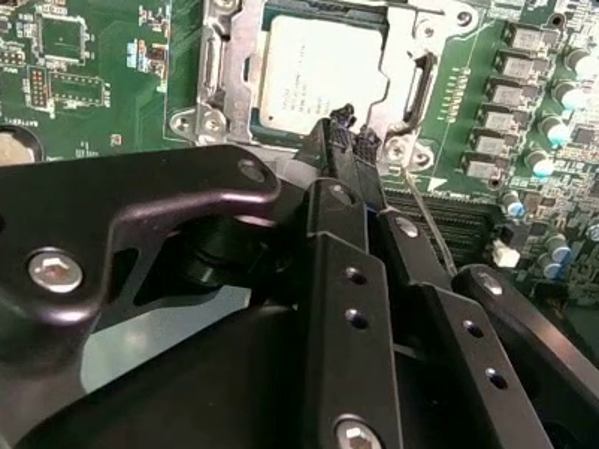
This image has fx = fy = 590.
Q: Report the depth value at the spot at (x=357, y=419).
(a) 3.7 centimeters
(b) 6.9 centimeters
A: b
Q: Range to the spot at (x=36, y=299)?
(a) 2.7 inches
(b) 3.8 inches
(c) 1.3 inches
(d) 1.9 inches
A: a
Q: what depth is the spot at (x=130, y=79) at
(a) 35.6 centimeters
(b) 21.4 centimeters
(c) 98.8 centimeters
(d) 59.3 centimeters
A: b
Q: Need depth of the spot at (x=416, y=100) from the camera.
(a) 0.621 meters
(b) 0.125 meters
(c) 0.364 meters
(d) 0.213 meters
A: d
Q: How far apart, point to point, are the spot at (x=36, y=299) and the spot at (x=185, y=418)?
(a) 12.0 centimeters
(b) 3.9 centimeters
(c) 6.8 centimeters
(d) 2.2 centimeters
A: d
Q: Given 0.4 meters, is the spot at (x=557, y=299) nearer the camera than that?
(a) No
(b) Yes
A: b
